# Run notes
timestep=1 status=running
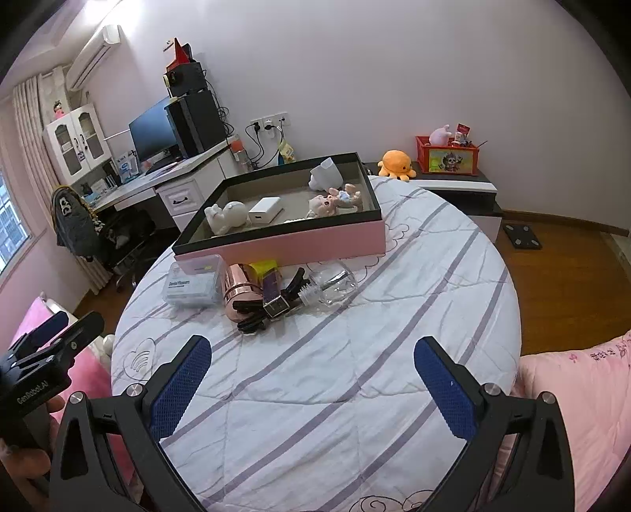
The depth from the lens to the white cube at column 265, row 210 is 375 mm.
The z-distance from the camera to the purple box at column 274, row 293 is 224 mm.
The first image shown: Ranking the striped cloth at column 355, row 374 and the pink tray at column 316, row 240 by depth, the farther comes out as the pink tray.
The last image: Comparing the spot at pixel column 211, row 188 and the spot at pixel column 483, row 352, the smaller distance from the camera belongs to the spot at pixel column 483, row 352.
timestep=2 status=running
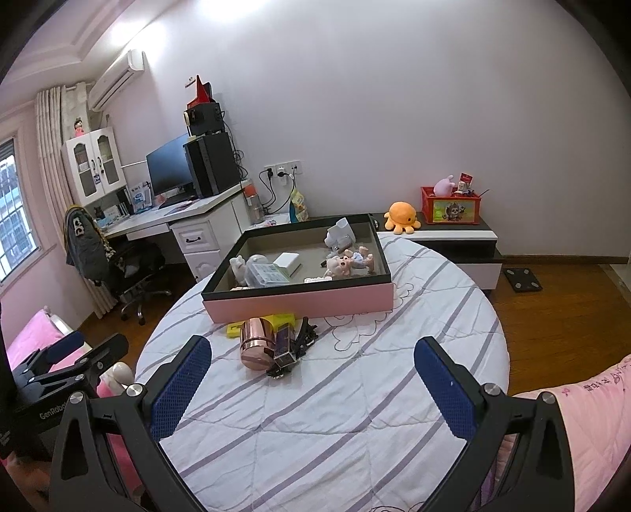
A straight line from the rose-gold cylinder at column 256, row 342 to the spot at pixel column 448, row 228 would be 1194 mm long.
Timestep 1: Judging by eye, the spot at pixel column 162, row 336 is 253 mm from the camera.
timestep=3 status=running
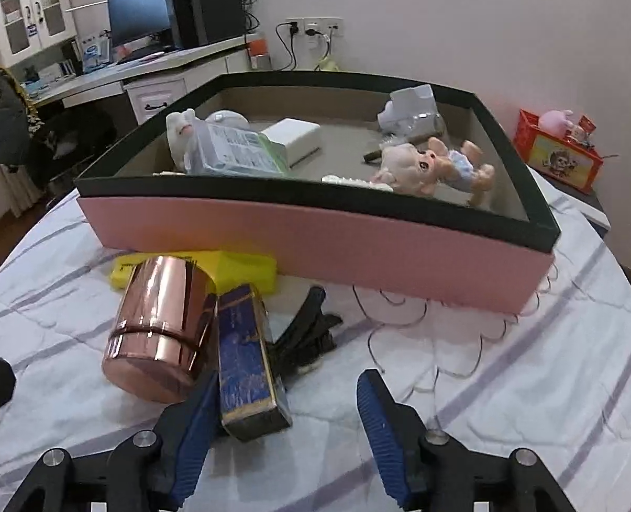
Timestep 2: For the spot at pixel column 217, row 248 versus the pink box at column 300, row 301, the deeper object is the spot at pixel column 217, row 248.
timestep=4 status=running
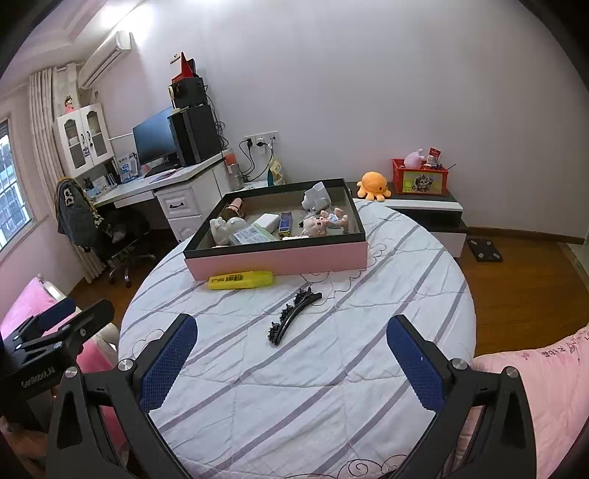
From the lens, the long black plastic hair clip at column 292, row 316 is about 266 mm away.
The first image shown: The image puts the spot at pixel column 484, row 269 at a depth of 224 mm.
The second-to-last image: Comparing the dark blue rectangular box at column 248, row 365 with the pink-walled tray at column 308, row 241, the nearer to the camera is the dark blue rectangular box.
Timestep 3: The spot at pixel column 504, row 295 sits 147 mm from the camera.
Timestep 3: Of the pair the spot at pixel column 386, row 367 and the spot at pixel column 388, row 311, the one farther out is the spot at pixel column 388, row 311.
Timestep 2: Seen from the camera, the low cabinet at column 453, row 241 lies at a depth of 1050 mm.
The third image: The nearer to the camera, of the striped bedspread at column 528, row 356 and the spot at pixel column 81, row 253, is the striped bedspread at column 528, row 356.
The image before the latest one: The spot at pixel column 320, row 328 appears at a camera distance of 144 mm.
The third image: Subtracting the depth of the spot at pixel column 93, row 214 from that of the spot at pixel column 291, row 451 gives -70 mm.
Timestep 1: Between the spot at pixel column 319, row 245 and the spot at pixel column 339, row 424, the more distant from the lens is the spot at pixel column 319, row 245.
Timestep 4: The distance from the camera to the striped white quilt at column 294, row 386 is 196 mm.
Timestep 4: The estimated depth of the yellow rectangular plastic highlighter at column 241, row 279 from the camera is 324 mm.
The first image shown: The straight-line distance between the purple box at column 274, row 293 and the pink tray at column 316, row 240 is 87 mm.
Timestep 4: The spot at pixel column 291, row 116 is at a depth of 1256 mm.
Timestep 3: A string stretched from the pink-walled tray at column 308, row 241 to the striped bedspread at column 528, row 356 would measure 129 mm.
